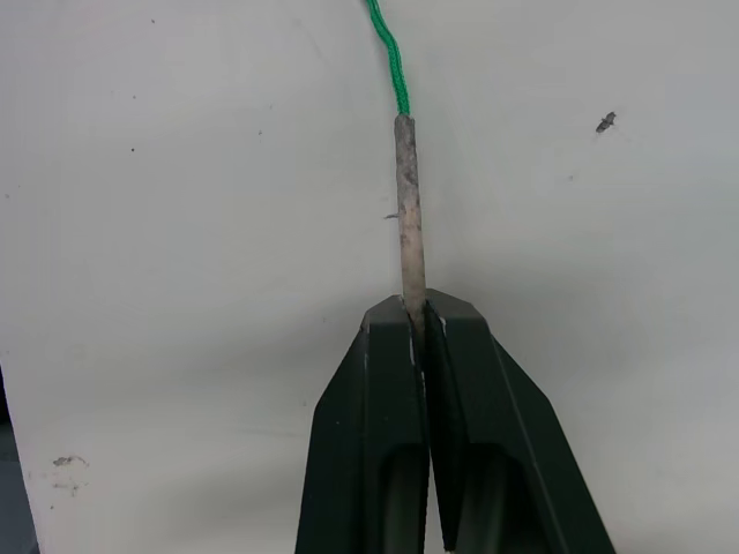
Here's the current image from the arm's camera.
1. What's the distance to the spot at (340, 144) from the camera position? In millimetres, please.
112 mm
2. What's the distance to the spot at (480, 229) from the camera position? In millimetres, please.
108 mm
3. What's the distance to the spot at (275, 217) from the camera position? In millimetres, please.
111 mm
